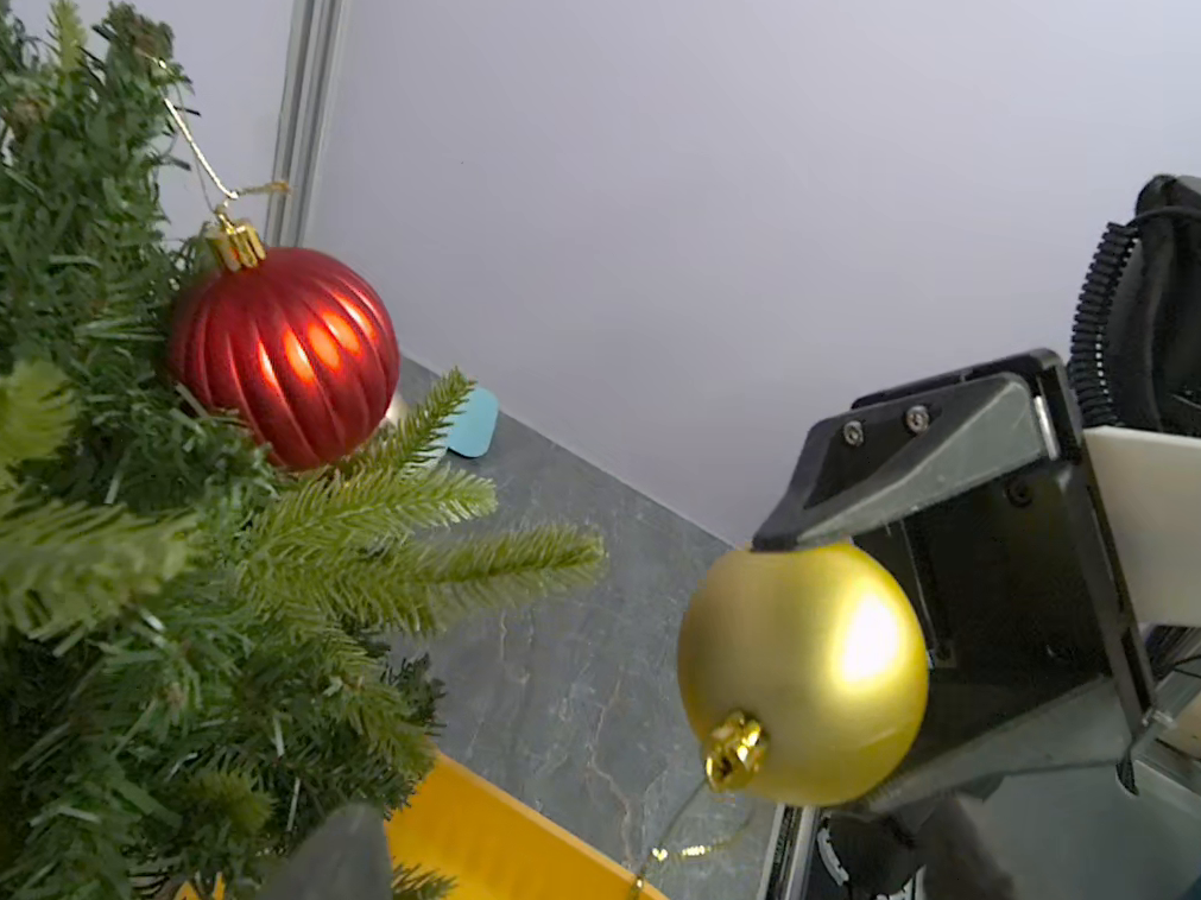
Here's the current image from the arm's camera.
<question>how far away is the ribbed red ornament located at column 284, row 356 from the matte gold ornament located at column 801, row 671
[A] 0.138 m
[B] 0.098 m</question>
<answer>[A] 0.138 m</answer>
